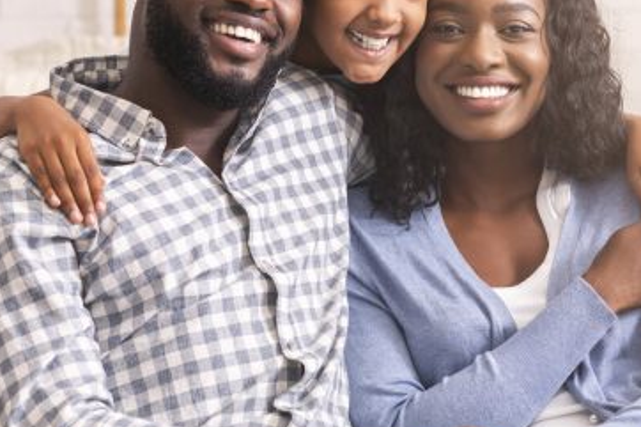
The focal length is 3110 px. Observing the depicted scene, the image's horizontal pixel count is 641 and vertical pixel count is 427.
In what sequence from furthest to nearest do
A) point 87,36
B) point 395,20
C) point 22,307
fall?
point 87,36 > point 395,20 > point 22,307

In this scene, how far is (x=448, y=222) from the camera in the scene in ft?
11.7

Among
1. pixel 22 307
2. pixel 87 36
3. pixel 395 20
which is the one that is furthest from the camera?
pixel 87 36

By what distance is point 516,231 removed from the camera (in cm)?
355

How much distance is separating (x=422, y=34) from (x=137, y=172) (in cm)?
52

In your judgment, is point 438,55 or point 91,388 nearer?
point 91,388

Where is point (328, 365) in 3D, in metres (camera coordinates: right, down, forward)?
(0.01, 0.16, 3.21)

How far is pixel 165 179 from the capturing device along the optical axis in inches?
126

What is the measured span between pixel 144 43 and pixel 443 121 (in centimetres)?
41

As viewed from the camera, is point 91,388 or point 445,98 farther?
point 445,98

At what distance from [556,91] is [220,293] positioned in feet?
2.05

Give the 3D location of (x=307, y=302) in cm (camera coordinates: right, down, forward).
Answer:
(-1, 9, 323)

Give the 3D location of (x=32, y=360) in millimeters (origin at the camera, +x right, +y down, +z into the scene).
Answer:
(-264, 135, 2864)

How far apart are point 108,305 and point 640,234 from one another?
2.13ft

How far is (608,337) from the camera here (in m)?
3.40

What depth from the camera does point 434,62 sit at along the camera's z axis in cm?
352

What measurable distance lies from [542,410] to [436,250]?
24 cm

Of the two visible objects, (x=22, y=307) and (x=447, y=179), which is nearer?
(x=22, y=307)

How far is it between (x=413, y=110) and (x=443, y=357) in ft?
1.18

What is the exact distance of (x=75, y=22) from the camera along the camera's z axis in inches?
259

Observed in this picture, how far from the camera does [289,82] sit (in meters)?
3.54

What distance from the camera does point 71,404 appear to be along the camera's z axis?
2847 mm

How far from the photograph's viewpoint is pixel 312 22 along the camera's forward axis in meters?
3.53
